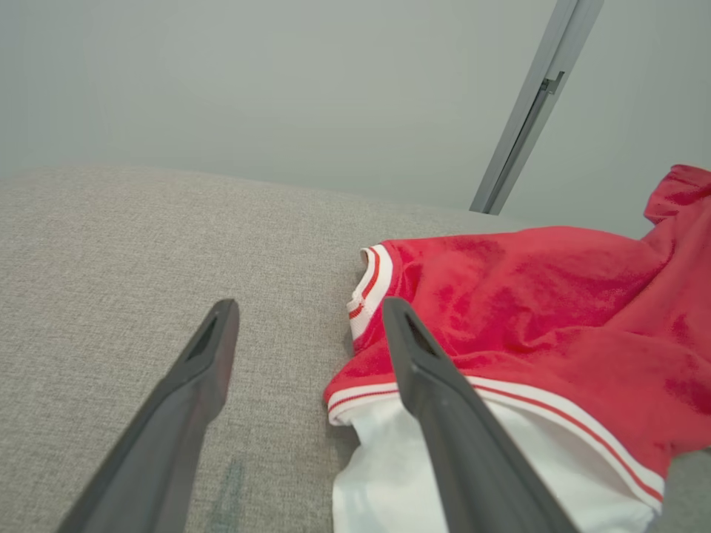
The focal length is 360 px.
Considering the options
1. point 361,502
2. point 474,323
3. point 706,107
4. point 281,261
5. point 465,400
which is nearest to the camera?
point 465,400

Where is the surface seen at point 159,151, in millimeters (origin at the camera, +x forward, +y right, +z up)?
(626, -354, 208)

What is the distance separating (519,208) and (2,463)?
785mm

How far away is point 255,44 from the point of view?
53.7 cm

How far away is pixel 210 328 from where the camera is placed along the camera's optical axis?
0.291 ft

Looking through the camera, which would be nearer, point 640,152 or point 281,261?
point 281,261

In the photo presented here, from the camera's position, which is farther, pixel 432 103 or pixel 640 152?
pixel 640 152

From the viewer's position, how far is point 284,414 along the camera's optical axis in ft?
0.547

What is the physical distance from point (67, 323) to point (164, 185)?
0.198 m

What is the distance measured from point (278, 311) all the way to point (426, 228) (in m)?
0.188

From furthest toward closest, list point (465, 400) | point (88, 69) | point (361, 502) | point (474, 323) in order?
point (88, 69) → point (474, 323) → point (361, 502) → point (465, 400)

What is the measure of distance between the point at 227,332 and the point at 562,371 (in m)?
0.161

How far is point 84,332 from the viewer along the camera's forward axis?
17.9 cm

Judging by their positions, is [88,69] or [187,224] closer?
[187,224]

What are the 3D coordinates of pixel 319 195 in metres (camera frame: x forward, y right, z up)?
(0.379, -0.038, 0.073)

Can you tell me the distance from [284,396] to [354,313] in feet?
0.175

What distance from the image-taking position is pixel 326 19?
1.729ft

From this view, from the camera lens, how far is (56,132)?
0.590 m

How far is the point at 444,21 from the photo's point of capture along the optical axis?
540mm

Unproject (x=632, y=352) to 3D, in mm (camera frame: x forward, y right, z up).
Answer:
(191, 135, -42)

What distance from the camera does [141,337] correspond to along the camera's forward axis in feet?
0.601

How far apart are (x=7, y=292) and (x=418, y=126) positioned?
0.592 metres

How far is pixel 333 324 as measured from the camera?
0.217 meters
